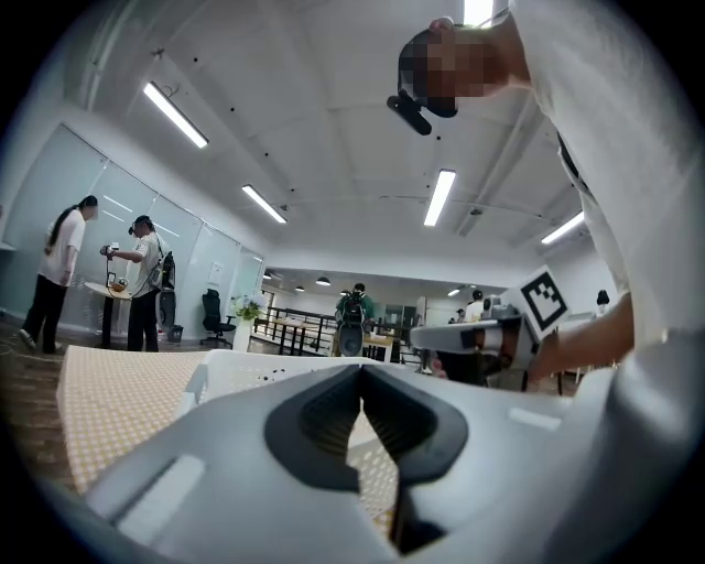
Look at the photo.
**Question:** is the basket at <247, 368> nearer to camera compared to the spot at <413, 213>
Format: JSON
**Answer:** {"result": true}

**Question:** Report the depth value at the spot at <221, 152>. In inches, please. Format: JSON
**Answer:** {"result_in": 82.8}

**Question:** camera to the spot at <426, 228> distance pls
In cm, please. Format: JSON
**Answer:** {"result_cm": 382.5}

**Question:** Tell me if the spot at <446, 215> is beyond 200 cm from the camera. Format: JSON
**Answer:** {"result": true}

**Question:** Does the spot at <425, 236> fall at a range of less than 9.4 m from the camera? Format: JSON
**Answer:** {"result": true}

